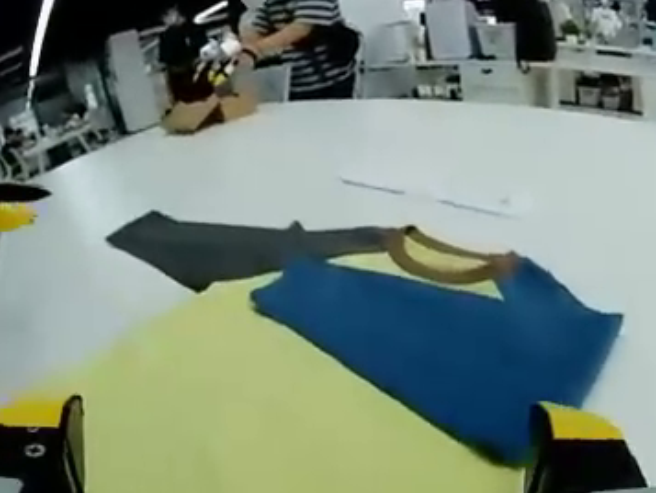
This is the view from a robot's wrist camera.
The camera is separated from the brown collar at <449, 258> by 14 inches.
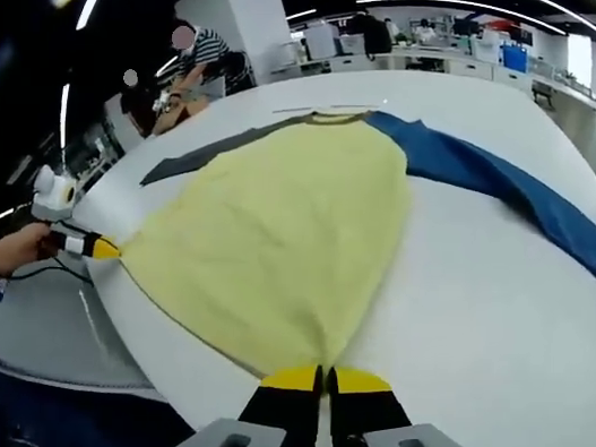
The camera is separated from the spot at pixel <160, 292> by 8 inches.
